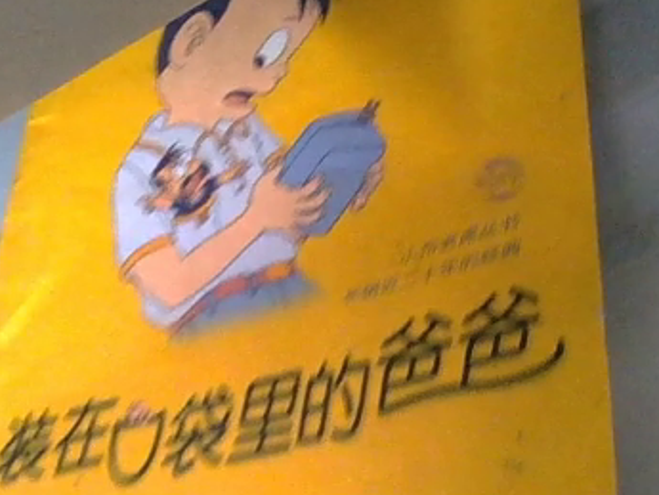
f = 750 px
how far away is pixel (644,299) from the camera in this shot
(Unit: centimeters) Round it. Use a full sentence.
From where the picture was taken, pixel (644,299) is about 12cm away.

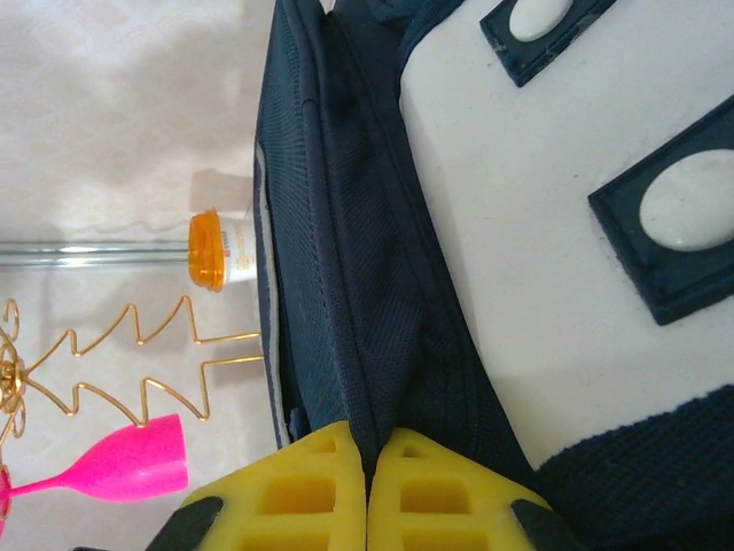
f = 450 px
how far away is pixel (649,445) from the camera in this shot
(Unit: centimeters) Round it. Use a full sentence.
From where the picture was taken, pixel (649,445) is about 6cm away.

